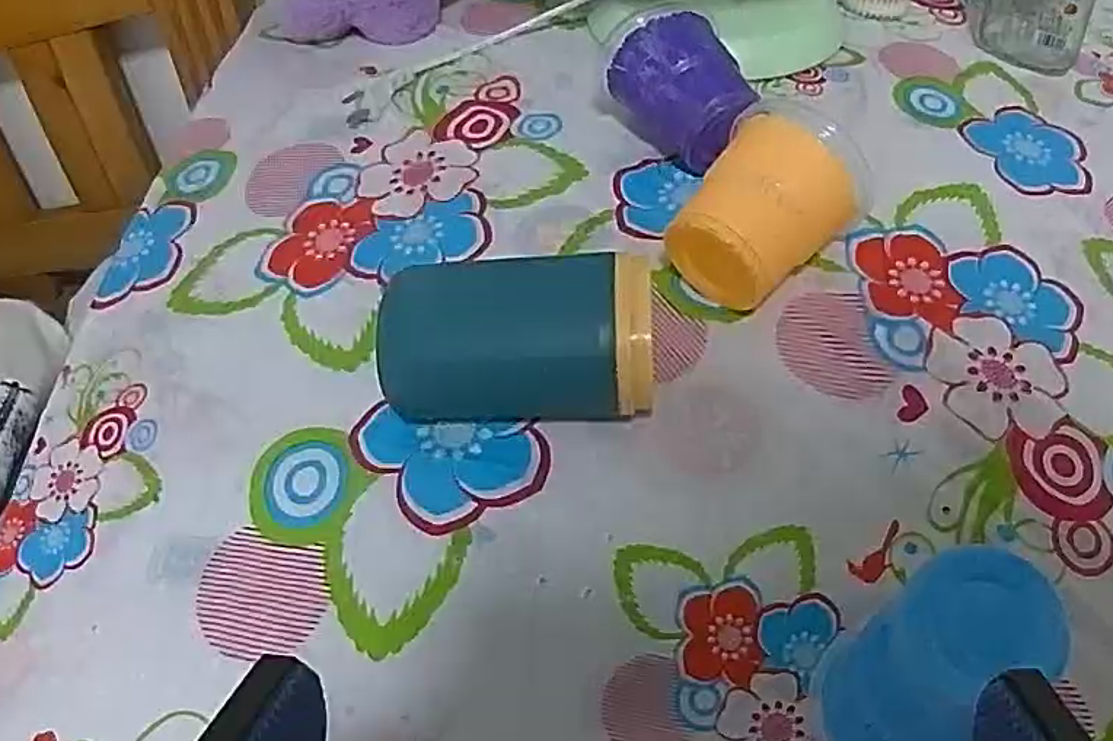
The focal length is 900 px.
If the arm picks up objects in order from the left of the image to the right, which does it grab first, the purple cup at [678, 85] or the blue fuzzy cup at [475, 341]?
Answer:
the blue fuzzy cup
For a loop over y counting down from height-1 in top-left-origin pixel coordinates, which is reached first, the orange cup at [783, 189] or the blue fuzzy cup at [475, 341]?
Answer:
the blue fuzzy cup
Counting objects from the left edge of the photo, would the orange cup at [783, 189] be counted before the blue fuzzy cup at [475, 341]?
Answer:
no
